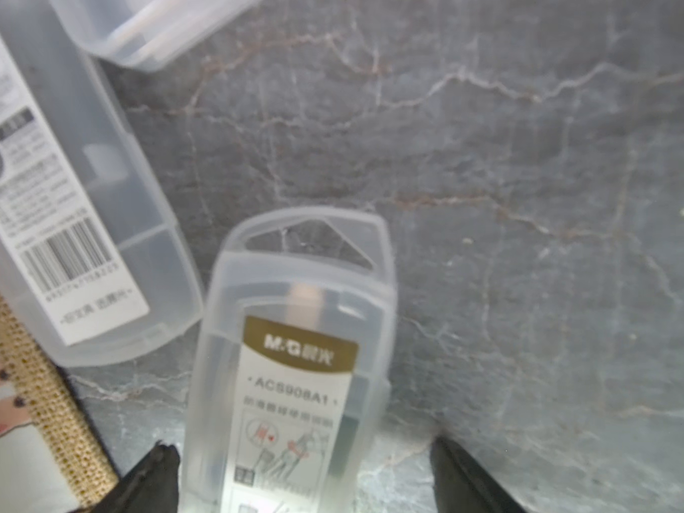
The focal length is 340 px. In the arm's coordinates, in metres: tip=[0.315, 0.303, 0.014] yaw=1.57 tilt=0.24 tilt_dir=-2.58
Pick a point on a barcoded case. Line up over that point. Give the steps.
Barcoded case: pixel (43, 176)
Spot straight below the gripper: (309, 461)
Gap right in the picture ~ -0.053 m
Gap up in the picture ~ 0.072 m
Picture right, in the arm's axes = (cos(yaw), sin(yaw)) = (cos(1.57), sin(1.57)) = (0.001, 1.000)
Picture up, in the arm's axes = (-sin(yaw), cos(yaw)) = (-1.000, 0.001)
Move = gap right * picture right + gap up * picture up = -0.053 * (0.001, 1.000) + 0.072 * (-1.000, 0.001) = (-0.072, -0.053) m
New position = tip + move = (0.315, 0.303) + (-0.072, -0.053) = (0.243, 0.250) m
Distance to move = sqrt((-0.072)**2 + (-0.053)**2) = 0.089 m
Lined up before moving (within 0.02 m)? 0.089 >= 0.02, so no
